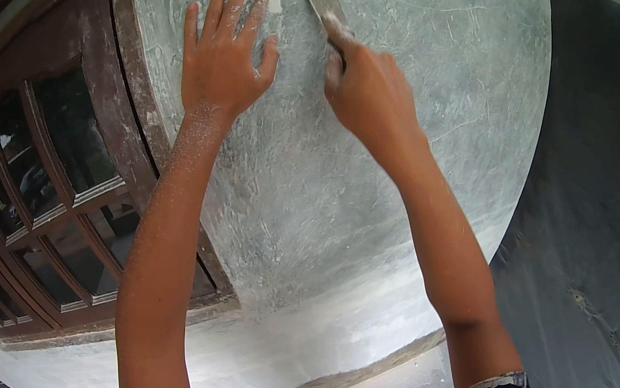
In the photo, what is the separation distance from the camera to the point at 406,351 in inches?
44.34

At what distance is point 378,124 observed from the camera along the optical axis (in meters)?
0.207

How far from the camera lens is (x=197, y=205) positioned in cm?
23.7

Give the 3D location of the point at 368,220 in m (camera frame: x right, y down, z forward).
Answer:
(0.108, 0.048, 0.469)

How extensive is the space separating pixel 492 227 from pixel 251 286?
0.743 meters

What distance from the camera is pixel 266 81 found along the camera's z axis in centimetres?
26.3

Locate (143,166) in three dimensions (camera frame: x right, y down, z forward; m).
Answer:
(-0.237, -0.046, 0.315)

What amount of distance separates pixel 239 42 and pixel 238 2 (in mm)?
49

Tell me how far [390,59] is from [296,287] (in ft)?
1.463

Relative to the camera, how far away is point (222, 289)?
48.2 centimetres

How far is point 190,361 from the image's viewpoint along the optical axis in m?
0.549

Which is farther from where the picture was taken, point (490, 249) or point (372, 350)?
point (372, 350)

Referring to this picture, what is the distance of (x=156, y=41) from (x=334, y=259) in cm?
46.8

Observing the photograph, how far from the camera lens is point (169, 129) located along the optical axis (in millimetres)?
279

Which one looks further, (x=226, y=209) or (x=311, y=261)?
(x=311, y=261)

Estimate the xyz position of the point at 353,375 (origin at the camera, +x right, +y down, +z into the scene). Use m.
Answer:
(0.221, 0.888, 1.038)

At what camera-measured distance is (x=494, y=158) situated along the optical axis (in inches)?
20.12

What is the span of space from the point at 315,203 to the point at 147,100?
0.294 meters

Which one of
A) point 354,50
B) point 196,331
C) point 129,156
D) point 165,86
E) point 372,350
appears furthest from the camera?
point 372,350

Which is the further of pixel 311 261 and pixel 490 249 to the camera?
pixel 490 249

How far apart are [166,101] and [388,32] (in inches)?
11.90

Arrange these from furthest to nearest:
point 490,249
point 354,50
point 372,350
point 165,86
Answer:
1. point 372,350
2. point 490,249
3. point 165,86
4. point 354,50

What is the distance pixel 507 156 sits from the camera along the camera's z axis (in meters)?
0.525
